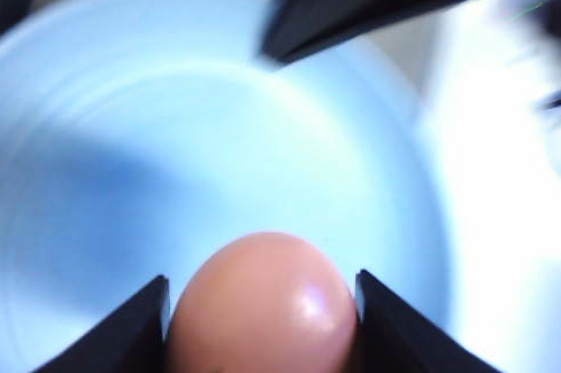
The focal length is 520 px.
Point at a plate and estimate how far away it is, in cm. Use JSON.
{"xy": [61, 208], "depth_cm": 21.8}
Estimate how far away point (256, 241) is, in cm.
11.1
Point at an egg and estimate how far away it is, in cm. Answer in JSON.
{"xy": [261, 340], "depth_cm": 9.3}
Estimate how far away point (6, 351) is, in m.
0.198
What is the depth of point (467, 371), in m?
0.081
